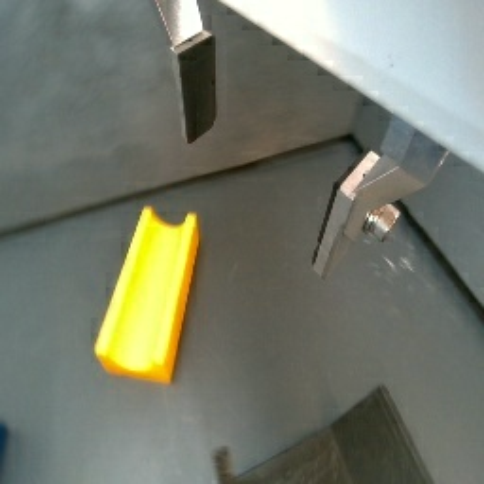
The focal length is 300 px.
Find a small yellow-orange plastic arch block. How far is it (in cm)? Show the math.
Pixel: (138, 337)
Edges: (116, 286), (185, 300)
Apparent size = √((185 − 116)² + (300 − 286)²) = 70 px
Real size ≈ 5.1 cm
Depth = focal length × real size ÷ apparent size = 300 × 5.1 ÷ 70 = 21.9 cm
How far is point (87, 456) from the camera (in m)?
0.189
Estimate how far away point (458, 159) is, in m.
0.264
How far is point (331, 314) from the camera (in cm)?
24.0
